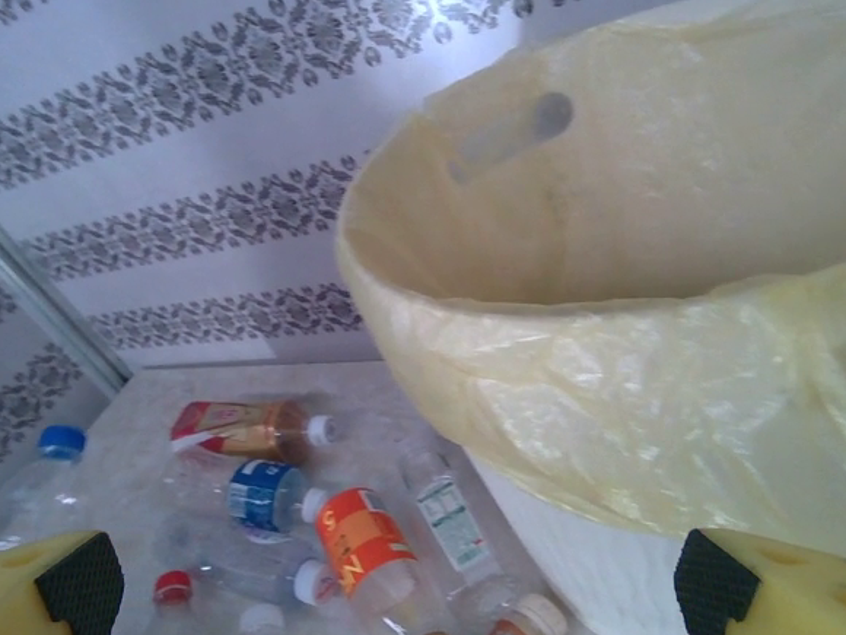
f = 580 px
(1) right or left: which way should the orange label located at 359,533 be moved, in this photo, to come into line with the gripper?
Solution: Right
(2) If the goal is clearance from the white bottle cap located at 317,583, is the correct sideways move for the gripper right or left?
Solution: Right
